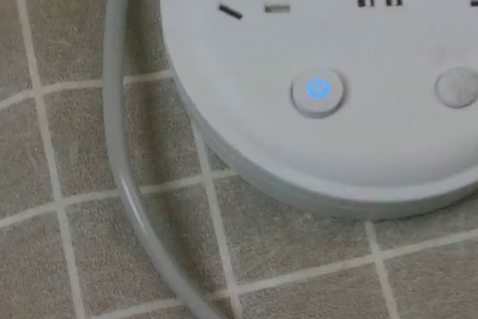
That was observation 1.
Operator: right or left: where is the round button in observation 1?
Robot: right
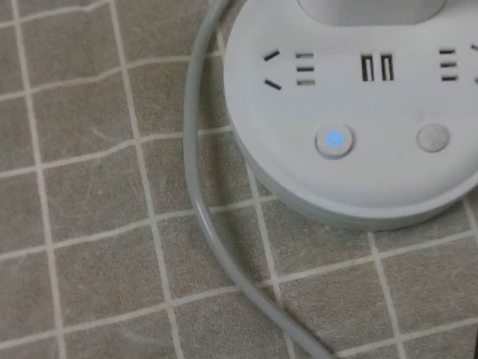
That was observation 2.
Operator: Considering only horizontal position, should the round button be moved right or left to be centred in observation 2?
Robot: left
